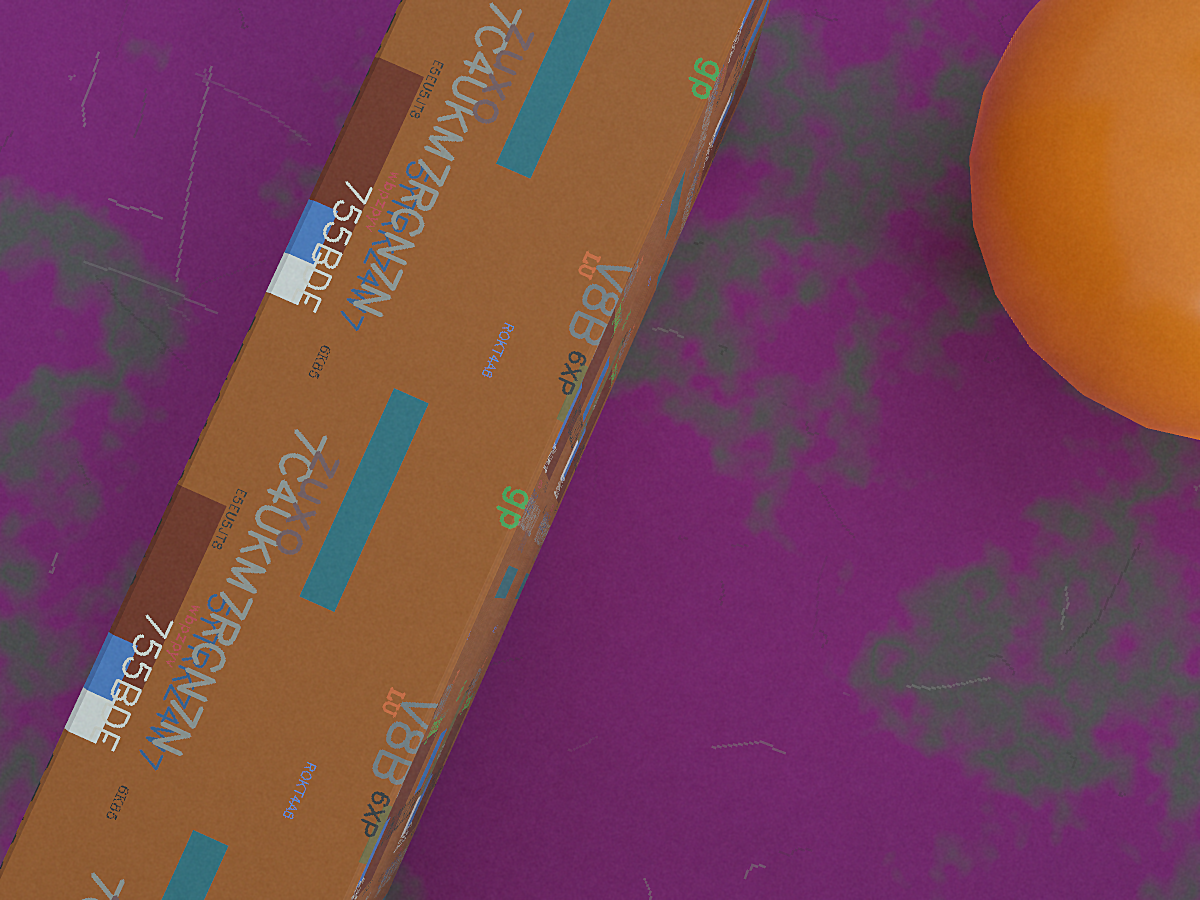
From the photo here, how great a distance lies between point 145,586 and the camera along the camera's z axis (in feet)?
0.710

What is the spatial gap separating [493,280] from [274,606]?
4.7 cm

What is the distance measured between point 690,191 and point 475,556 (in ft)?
0.282

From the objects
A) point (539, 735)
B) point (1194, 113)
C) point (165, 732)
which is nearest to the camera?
point (165, 732)

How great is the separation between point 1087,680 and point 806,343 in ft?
0.238

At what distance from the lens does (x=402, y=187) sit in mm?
220

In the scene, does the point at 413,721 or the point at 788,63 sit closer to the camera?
the point at 413,721

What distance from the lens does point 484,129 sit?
0.221 m

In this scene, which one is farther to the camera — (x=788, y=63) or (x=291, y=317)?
(x=788, y=63)

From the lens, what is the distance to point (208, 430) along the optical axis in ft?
0.715

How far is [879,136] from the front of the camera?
1.020 feet

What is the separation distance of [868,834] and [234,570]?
0.131 m

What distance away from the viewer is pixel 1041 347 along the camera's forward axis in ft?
0.891

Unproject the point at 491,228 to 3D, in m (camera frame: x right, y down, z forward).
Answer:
(-0.013, -0.027, 0.220)

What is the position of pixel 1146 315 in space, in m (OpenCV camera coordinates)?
(0.074, -0.018, 0.249)

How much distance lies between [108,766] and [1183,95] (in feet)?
0.524

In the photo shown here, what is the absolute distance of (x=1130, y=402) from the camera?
265mm

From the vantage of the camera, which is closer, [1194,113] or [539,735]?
[1194,113]

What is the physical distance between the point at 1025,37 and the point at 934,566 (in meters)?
0.088

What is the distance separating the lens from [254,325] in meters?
0.219

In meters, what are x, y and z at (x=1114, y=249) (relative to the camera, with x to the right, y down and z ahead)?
(0.069, -0.027, 0.247)

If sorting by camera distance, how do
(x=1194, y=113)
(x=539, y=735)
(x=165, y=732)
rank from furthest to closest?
(x=539, y=735)
(x=1194, y=113)
(x=165, y=732)

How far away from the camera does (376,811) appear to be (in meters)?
0.214
